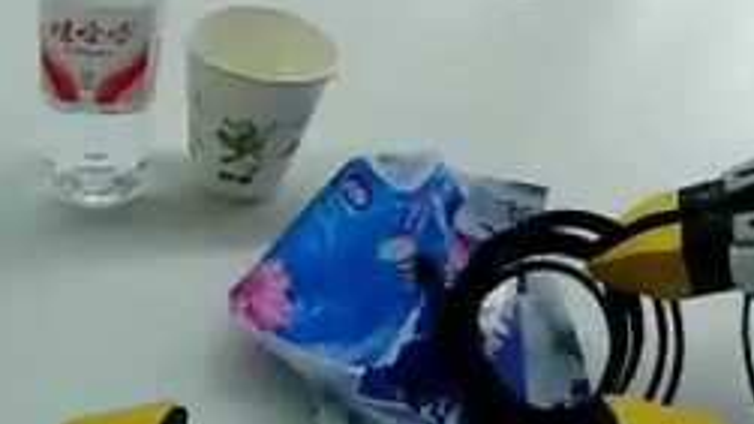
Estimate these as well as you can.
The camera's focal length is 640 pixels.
**To blur out the paper cup for privacy, which half of the image can stay sharp, left or right?
A) left
B) right**
B

**To hold on to the paper cup with a single half-width crop, which side should I cut away, left or right?
A) right
B) left**
A

